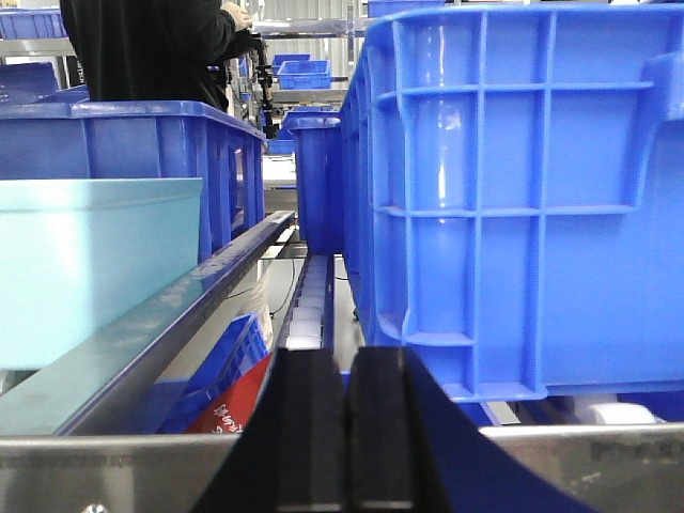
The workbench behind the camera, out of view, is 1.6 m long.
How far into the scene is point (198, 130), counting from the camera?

about 52.8 cm

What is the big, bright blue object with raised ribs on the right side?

It is a large plastic bin with raised ribs.

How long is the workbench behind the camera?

1.6 m

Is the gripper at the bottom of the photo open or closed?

Closed, or nearly so

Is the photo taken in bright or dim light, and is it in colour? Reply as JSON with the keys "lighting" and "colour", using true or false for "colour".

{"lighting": "bright", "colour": true}

